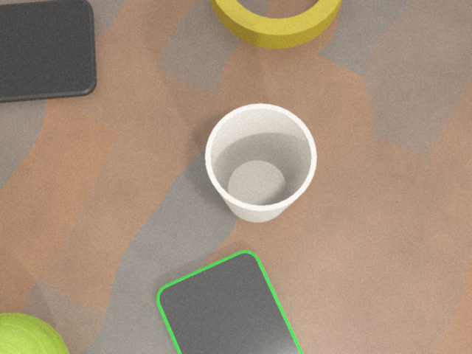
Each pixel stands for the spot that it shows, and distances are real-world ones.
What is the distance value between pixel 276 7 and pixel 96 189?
7.48 inches

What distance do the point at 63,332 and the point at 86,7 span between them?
0.234 metres

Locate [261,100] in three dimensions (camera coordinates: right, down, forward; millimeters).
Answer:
(18, -55, 592)

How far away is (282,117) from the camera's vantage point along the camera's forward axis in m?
0.504

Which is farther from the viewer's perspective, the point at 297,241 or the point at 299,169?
the point at 297,241

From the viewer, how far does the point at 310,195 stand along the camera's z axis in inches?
22.61

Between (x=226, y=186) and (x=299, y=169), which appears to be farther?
(x=226, y=186)

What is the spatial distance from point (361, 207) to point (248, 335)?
0.120 metres

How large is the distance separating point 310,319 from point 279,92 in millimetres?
164

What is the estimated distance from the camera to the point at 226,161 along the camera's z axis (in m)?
0.546

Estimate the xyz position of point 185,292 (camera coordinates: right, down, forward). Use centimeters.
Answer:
(-3.4, 7.7, 54.9)

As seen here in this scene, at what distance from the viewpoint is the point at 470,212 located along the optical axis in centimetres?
57.1

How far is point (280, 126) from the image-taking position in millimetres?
516

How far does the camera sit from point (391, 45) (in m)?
0.602

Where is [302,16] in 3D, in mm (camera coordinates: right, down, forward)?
(47, -114, 582)

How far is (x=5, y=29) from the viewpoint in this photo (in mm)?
596

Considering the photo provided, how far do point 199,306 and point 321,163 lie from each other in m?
0.133

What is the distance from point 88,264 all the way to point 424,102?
26.5cm

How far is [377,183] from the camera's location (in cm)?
57.6

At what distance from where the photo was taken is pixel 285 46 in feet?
1.963

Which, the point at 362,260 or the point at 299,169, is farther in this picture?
the point at 362,260
